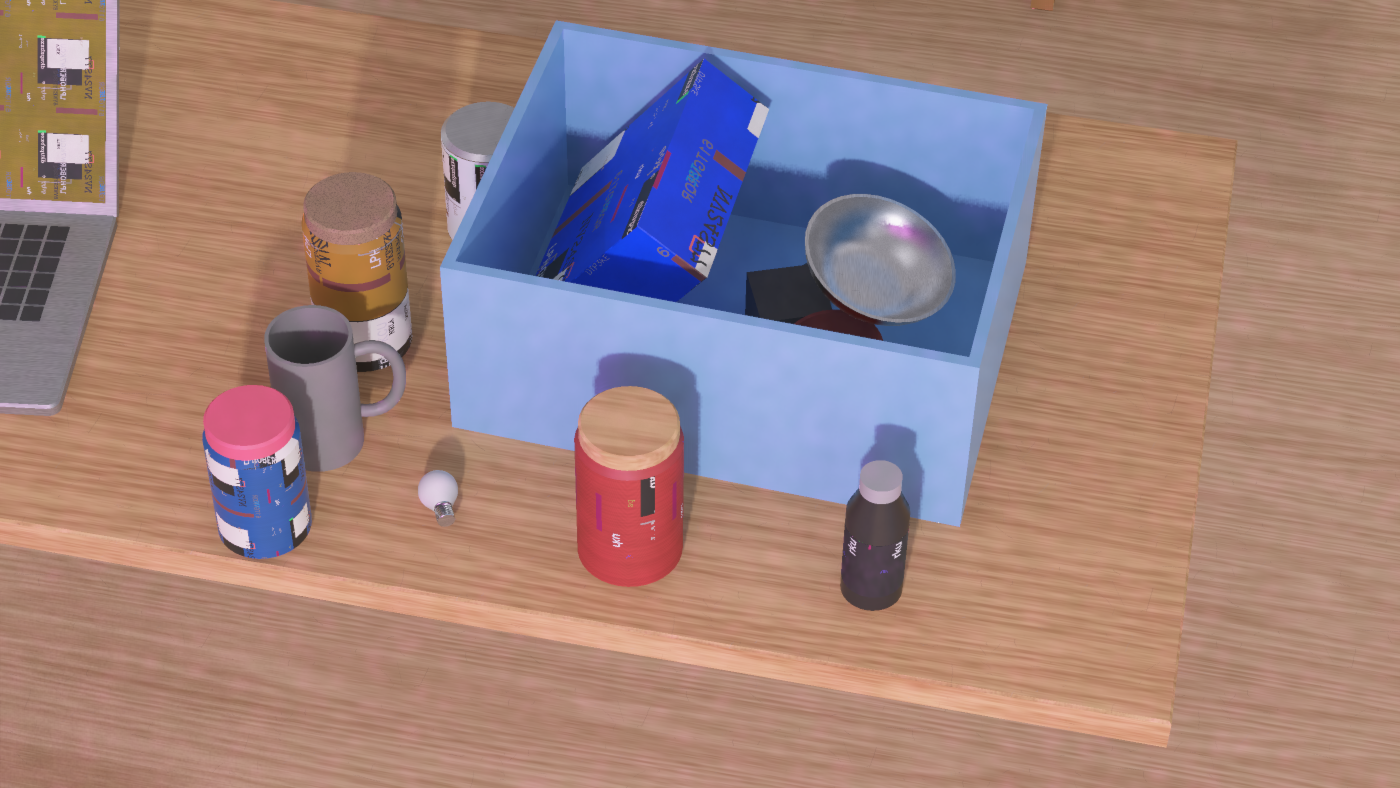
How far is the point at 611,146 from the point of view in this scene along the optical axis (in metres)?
2.216

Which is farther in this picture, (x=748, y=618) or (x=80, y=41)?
(x=80, y=41)

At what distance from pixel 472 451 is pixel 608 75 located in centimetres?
33.9

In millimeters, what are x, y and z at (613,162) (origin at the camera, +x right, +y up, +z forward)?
(-69, 186, 2178)

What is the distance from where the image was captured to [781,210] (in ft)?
7.416

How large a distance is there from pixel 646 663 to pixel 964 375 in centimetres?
104.1

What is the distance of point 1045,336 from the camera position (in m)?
2.186

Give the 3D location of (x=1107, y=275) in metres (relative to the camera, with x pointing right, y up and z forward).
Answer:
(0.335, 0.098, 2.236)

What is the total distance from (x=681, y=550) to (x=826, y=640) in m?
0.130

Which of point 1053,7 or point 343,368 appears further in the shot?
point 1053,7

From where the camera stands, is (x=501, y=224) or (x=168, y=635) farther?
(x=168, y=635)

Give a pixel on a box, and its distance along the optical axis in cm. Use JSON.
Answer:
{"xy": [660, 192], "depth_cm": 203.6}

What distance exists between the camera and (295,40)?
2.436 m

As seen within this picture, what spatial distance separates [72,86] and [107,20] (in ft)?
0.204

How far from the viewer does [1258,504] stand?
306.6cm

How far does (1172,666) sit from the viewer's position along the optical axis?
6.406 feet

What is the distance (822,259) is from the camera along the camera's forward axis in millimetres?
2120

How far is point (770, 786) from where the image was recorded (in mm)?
2787
